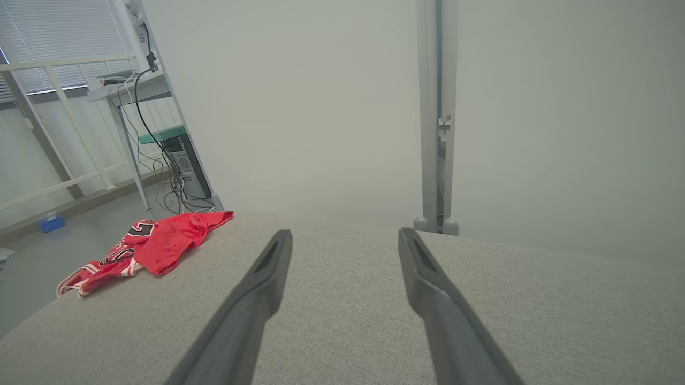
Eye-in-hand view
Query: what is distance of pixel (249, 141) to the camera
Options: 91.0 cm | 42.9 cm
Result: 91.0 cm
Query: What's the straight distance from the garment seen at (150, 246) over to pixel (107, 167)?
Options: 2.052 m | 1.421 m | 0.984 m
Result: 2.052 m
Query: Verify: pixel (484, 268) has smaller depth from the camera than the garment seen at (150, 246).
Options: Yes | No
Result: Yes
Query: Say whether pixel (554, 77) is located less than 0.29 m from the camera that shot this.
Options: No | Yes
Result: No
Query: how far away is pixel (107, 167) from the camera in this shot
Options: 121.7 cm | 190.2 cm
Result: 190.2 cm
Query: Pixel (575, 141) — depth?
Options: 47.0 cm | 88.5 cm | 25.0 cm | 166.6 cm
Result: 47.0 cm
